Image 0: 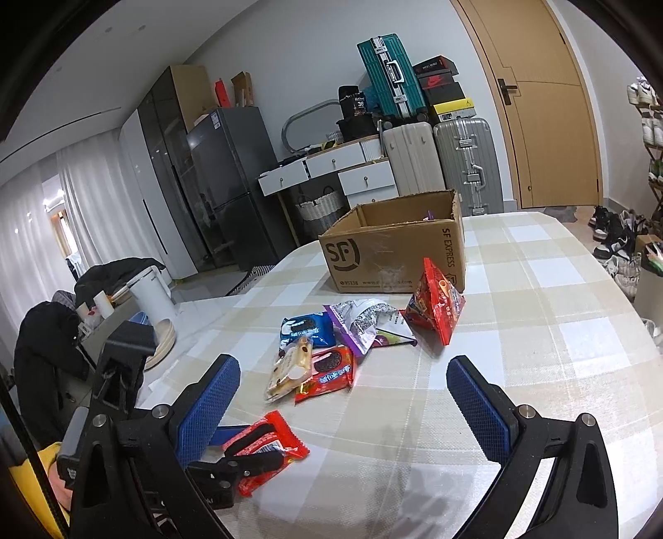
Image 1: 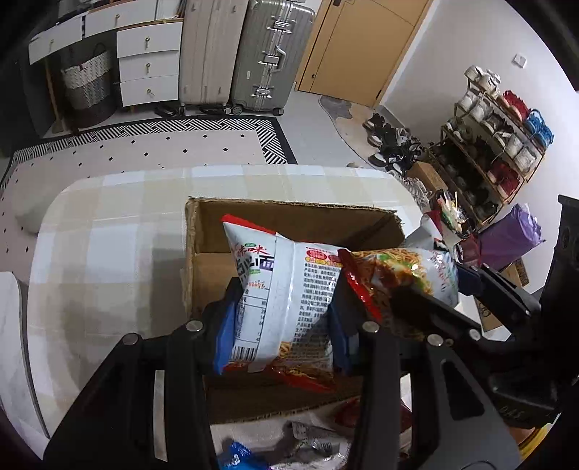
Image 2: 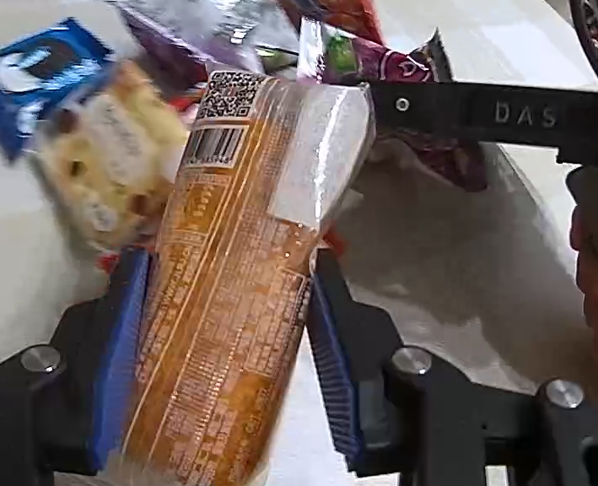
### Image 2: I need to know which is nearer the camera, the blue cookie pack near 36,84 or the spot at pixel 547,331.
the blue cookie pack near 36,84

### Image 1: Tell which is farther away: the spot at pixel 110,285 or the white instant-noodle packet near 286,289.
the spot at pixel 110,285

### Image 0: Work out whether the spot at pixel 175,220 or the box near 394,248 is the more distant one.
the spot at pixel 175,220

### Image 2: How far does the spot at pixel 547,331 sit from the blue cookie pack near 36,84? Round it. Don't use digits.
twenty-eight centimetres

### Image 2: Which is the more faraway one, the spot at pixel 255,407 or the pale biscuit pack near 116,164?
the pale biscuit pack near 116,164

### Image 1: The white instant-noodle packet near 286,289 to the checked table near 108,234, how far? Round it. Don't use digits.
thirty centimetres

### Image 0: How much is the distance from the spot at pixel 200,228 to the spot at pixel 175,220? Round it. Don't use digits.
forty-five centimetres

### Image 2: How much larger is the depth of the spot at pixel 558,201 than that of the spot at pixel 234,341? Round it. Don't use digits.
eighteen centimetres

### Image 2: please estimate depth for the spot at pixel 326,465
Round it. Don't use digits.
nineteen centimetres

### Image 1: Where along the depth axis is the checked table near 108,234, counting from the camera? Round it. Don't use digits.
twenty-five centimetres

